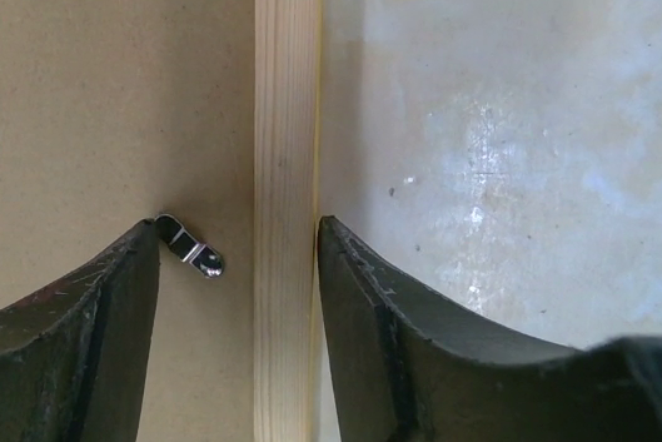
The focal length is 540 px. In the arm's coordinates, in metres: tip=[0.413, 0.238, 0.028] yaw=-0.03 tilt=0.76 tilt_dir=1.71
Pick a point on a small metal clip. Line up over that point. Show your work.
Small metal clip: pixel (188, 248)
Spot straight below the gripper: (240, 226)
Offset right in the image ≈ -0.015 m
Offset up in the image ≈ -0.007 m
Image right, in the arm's axes = (cos(yaw), sin(yaw)) = (cos(-0.03), sin(-0.03)) = (1.000, -0.030)
Image up, in the arm's axes = (-sin(yaw), cos(yaw)) = (0.030, 1.000)
Move = offset right × image right + offset up × image up = -0.015 × (1.000, -0.030) + (-0.007) × (0.030, 1.000) = (-0.015, -0.007) m
New position = tip + move = (0.413, 0.238) + (-0.015, -0.007) = (0.398, 0.231) m
Distance to move = √((-0.015)² + (-0.007)²) = 0.017 m
Lined up before the move (within 0.02 m)? 0.017 < 0.02, so yes
